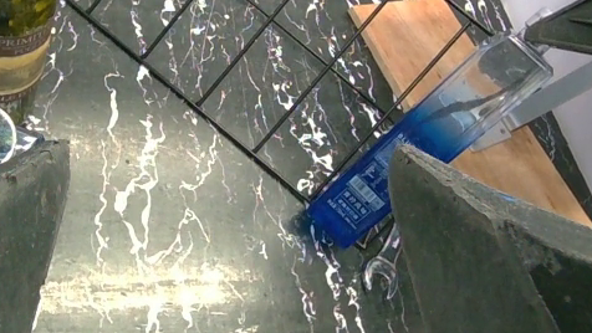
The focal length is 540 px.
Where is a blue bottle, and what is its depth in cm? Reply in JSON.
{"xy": [503, 72], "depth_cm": 48.1}
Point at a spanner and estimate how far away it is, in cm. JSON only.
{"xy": [382, 264], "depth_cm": 61.9}
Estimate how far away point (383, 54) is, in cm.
79.4
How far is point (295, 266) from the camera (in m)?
0.577
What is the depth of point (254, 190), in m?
0.604
